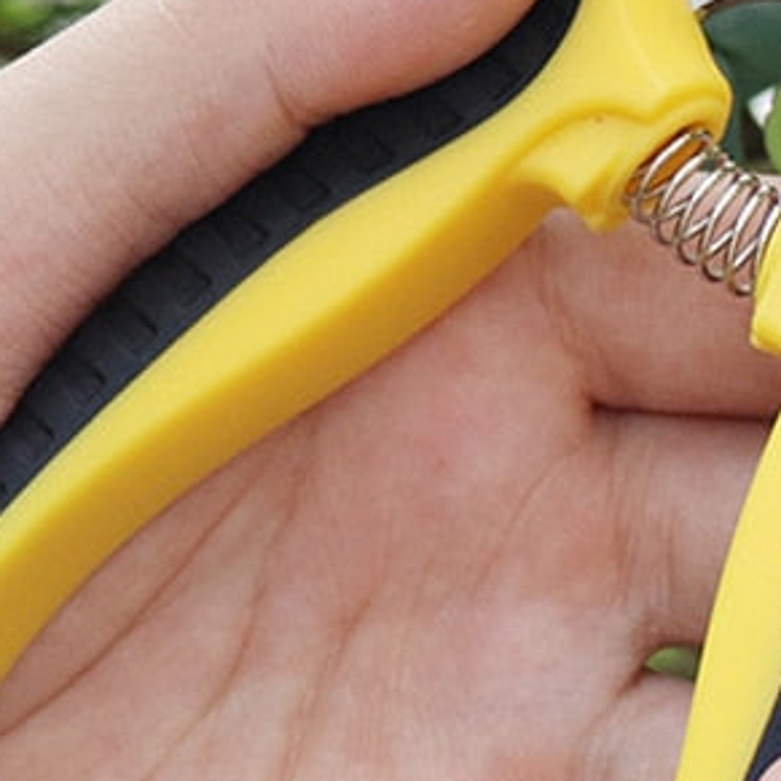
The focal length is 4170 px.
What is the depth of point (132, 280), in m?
0.378
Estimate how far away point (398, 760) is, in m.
0.416
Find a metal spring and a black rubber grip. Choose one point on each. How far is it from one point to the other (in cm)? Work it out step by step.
Metal spring: at (707, 207), depth ~ 36.8 cm
Black rubber grip: at (194, 293), depth ~ 37.4 cm
Difference in the image plane ~ 4.6 cm
Depth difference = 37.4 - 36.8 = 0.6 cm
Straight-line distance = sqrt(difference in the image plane**2 + depth difference**2) = sqrt(4.6**2 + 0.6**2) = 4.6 cm
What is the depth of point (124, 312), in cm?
37.6
